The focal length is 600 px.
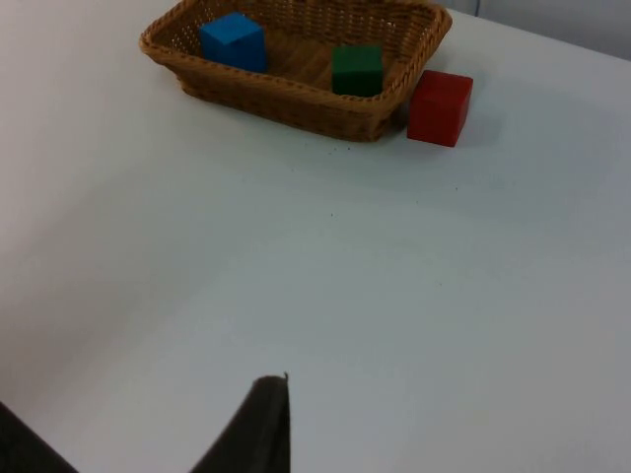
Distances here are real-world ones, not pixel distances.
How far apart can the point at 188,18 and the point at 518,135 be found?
380 mm

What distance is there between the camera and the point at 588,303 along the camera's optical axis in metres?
0.465

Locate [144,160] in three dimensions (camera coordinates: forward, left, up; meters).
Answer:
(0.602, 0.170, 0.094)

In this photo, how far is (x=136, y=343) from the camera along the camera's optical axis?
0.461 metres

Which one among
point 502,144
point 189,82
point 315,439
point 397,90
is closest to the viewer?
point 315,439

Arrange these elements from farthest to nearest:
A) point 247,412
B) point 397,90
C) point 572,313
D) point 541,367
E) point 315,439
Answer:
point 397,90 → point 572,313 → point 541,367 → point 315,439 → point 247,412

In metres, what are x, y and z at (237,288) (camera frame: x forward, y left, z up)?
(0.491, 0.063, -0.028)

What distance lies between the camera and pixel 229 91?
24.46 inches

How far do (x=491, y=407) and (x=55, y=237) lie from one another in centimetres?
39.1

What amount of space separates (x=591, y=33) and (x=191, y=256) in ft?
1.769

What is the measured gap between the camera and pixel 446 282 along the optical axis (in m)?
0.485

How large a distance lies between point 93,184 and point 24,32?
33.6 centimetres

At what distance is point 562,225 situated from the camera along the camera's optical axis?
51.9 centimetres

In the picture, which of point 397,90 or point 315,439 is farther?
point 397,90

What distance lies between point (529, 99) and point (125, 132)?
0.425 m

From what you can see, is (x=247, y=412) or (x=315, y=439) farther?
(x=315, y=439)

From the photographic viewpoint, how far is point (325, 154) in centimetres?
59.6

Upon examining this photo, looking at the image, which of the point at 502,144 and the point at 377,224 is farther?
the point at 502,144

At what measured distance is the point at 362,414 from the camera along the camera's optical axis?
1.359ft

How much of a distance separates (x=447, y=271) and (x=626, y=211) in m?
0.173

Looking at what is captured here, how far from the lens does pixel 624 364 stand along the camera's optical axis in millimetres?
429

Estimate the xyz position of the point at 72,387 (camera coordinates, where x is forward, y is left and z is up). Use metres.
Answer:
(0.439, 0.175, -0.097)

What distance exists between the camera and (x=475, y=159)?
1.901 feet
